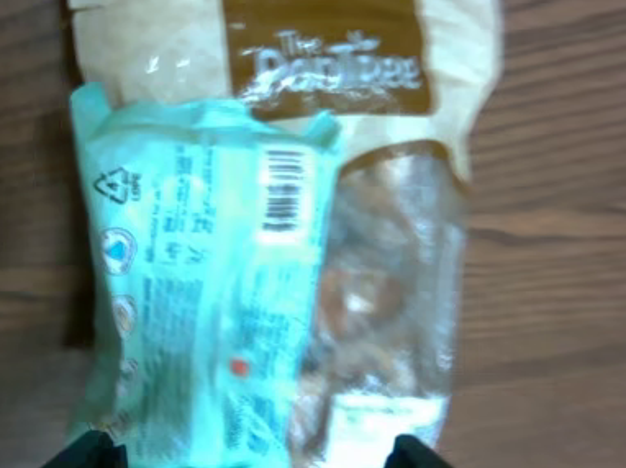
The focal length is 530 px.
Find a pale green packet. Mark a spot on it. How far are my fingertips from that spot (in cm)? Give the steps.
Where the fingertips would meet: at (238, 460), depth ≈ 9.5 cm
Pale green packet: at (207, 187), depth ≈ 14.4 cm
Ahead = object depth - fingertip depth = 14.4 - 9.5 = 4.9 cm
Right of the fingertips ≈ -0.9 cm
Down from the fingertips ≈ -5.7 cm
Total distance = √(ahead² + right² + down²) = √(4.9² + (-0.9)² + (-5.7)²) = 7.6 cm
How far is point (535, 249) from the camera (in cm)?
23.9
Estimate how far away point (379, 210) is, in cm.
18.1
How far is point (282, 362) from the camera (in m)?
0.173
